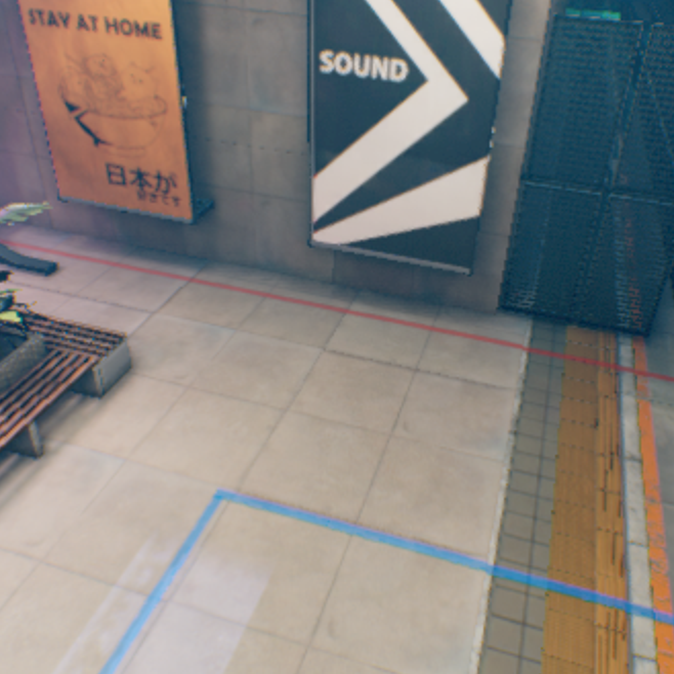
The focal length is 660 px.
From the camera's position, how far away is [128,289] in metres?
11.7

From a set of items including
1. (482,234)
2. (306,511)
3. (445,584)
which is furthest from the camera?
(482,234)

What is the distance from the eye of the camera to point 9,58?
1170cm

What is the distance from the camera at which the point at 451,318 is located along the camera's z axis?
11152 millimetres

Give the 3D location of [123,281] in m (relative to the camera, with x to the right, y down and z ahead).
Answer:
(-3.77, -1.04, 11.95)

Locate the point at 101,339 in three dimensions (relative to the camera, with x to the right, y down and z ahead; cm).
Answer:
(-329, -1, 952)

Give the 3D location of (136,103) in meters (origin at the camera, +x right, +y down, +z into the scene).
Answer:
(-3.14, -3.72, 10.35)

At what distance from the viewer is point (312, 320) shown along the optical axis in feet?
36.2

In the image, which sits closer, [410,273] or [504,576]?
[504,576]

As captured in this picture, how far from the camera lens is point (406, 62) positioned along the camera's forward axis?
8.59 m

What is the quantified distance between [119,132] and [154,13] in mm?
2095

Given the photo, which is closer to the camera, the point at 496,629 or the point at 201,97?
the point at 496,629

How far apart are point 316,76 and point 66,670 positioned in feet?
24.9

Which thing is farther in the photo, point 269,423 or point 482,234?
point 482,234

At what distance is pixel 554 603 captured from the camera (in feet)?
22.6

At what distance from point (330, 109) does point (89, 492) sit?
597cm

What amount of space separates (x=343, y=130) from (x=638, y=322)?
6.17 metres

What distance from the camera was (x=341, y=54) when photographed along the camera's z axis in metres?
8.83

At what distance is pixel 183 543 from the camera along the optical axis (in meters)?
7.46

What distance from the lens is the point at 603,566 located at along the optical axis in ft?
23.7

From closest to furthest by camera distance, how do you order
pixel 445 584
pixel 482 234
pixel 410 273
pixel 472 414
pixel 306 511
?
pixel 445 584, pixel 306 511, pixel 472 414, pixel 482 234, pixel 410 273

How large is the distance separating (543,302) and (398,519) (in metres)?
5.09

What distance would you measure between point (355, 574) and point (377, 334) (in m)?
4.42
